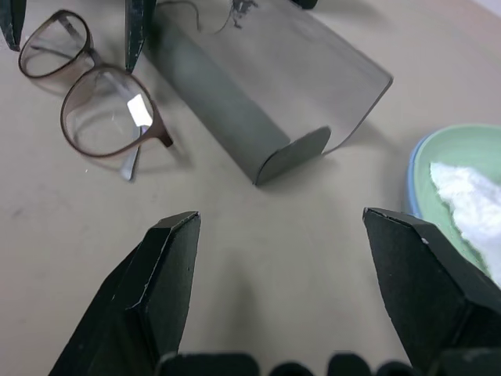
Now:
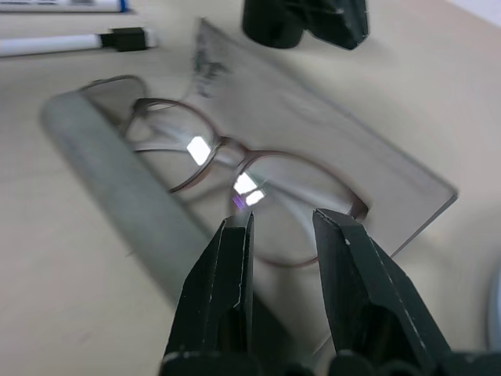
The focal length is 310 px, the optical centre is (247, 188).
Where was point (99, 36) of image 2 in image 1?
out of view
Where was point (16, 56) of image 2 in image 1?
out of view
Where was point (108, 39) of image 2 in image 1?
out of view
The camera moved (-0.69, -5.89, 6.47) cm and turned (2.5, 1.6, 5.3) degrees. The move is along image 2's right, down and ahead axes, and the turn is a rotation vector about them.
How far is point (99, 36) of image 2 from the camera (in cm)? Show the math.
In image 1: out of view, so can't triangulate
Estimated depth ~ 21.5 cm
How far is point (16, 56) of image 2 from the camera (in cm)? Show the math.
In image 1: out of view, so can't triangulate
Estimated depth ~ 19.4 cm
